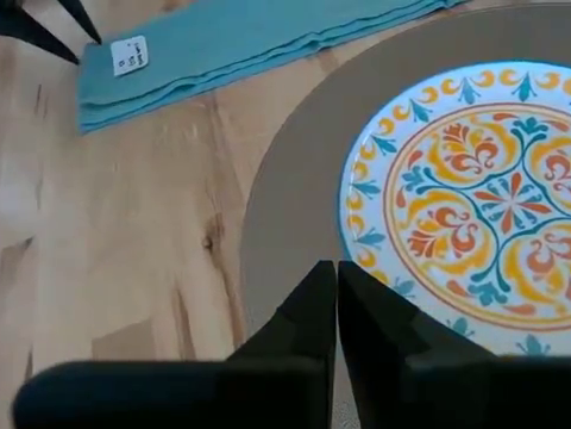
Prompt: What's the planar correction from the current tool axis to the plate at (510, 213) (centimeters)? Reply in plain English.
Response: In the gripper's frame, pointing the fingers straight at the plate at (510, 213) calls for a shift of 11.1 cm right and 2.3 cm down.

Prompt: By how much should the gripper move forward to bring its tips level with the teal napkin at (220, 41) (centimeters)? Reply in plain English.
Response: The axial distance from the jaws to the teal napkin at (220, 41) is 30.5 cm.

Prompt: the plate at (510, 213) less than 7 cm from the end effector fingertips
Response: No.

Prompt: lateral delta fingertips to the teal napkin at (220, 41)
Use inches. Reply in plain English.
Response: The lateral move that lines the hand up with the teal napkin at (220, 41) is 3.5 in left.

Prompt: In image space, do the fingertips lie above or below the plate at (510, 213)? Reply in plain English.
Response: In the photo, the fingertips are below the plate at (510, 213).

